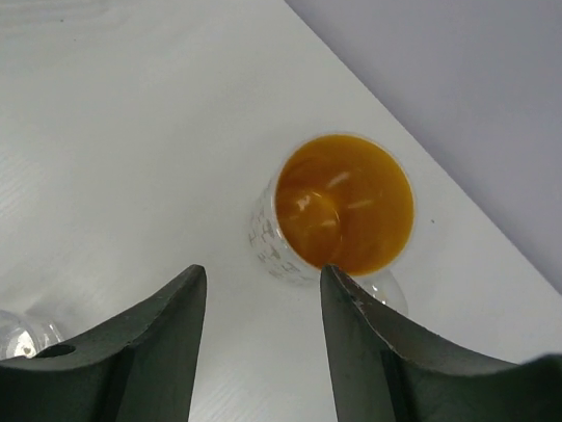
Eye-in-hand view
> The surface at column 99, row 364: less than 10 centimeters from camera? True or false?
True.
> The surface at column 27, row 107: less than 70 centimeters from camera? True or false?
True.
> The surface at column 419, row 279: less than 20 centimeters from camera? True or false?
False.
